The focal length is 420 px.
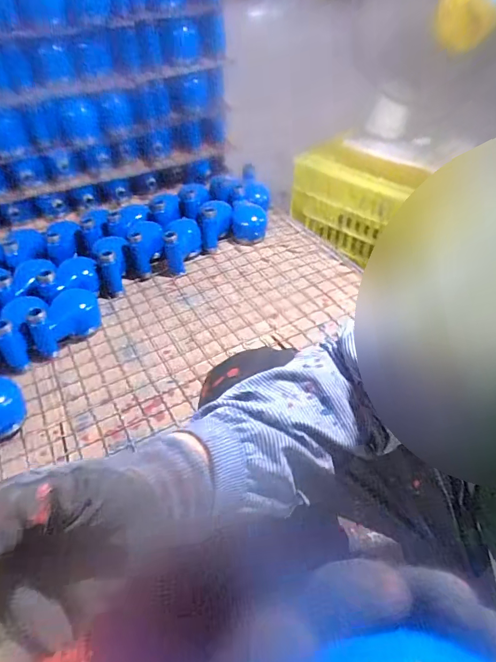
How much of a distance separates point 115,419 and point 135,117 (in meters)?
0.700

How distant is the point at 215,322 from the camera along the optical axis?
0.803 metres

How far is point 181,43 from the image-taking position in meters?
0.930

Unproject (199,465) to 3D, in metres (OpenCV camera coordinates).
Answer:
(-0.029, 0.082, 0.253)

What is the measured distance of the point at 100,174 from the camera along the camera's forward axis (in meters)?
0.999

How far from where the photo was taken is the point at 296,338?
0.758m

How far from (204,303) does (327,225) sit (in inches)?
17.93

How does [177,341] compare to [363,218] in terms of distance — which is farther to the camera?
[363,218]

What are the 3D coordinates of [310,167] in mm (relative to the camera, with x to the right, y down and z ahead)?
(151, -397, 1014)

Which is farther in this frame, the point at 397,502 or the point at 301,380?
the point at 397,502

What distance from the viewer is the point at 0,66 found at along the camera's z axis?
76.6 centimetres

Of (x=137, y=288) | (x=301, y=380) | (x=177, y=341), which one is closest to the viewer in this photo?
(x=301, y=380)

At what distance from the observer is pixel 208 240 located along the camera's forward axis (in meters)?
0.938

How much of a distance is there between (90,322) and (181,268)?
0.787ft

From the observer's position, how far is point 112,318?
32.00 inches

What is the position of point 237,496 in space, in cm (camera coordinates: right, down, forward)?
(-0.7, 10.8, 27.0)

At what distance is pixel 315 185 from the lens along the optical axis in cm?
103.0

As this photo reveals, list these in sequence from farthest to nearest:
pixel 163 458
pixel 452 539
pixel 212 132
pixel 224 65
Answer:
1. pixel 212 132
2. pixel 224 65
3. pixel 452 539
4. pixel 163 458

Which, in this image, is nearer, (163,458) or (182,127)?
(163,458)

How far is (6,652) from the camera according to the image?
0.182 metres

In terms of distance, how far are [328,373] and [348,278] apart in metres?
0.578

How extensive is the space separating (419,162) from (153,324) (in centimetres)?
70.0

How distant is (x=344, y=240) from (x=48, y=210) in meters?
0.746
